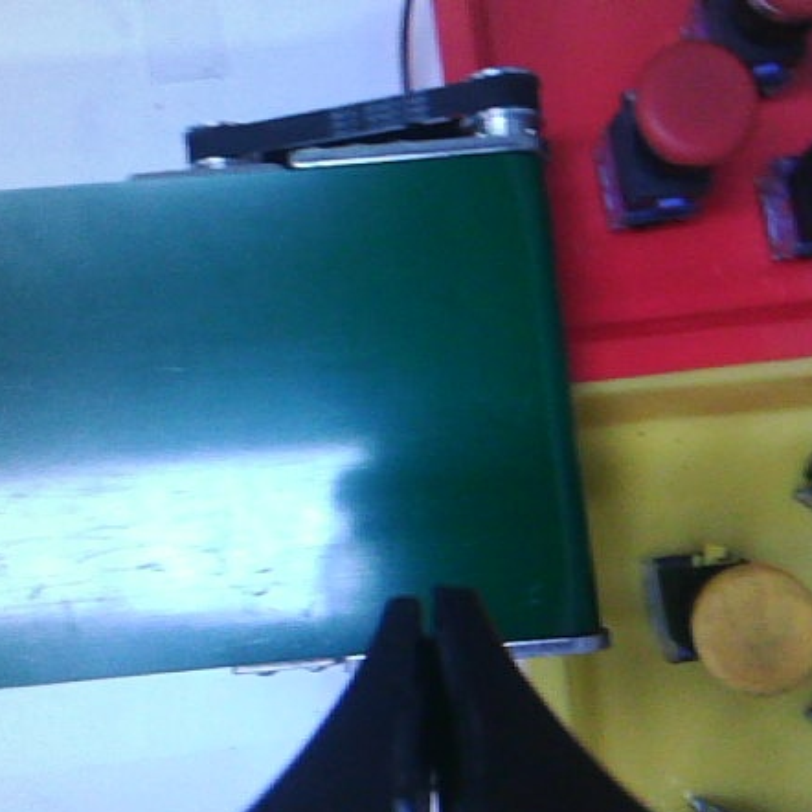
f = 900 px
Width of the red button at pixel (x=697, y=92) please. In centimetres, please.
3.6 cm

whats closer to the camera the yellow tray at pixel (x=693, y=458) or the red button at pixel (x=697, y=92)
the red button

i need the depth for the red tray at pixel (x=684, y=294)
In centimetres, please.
35.0 cm

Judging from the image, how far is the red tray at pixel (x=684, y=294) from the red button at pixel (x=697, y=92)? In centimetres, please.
9.0 cm

